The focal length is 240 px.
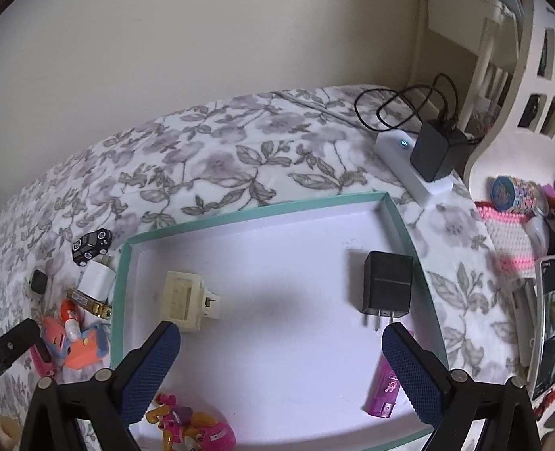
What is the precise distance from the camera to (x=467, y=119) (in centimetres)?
29.4

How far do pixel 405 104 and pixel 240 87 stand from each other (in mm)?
328

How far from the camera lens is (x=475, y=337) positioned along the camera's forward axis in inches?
6.50

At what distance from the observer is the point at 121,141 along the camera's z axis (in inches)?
16.54

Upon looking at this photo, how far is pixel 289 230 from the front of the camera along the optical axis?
0.251 m

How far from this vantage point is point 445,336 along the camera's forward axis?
174 mm

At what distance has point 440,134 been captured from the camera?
19.1cm

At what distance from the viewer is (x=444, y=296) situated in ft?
0.642

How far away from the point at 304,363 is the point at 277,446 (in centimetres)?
8.0

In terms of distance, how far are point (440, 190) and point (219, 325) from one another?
0.278 m

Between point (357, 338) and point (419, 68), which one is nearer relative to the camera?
point (357, 338)

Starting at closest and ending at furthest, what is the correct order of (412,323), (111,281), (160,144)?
(412,323) → (111,281) → (160,144)

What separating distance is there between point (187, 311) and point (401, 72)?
61.4 cm

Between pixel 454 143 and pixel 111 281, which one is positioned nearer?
pixel 454 143

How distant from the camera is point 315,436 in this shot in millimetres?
142

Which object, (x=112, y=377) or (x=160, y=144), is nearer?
(x=112, y=377)

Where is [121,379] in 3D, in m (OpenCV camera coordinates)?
(-0.052, 0.049, 0.056)

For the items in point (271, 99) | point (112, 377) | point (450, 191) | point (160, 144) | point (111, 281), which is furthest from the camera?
point (271, 99)

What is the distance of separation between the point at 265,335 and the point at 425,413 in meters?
0.159

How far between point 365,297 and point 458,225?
16.3cm

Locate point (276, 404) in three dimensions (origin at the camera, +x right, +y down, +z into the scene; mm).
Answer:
(-1, 146, 161)

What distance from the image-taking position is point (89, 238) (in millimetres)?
257

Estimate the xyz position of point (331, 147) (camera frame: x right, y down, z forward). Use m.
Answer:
(0.073, -0.108, 0.319)
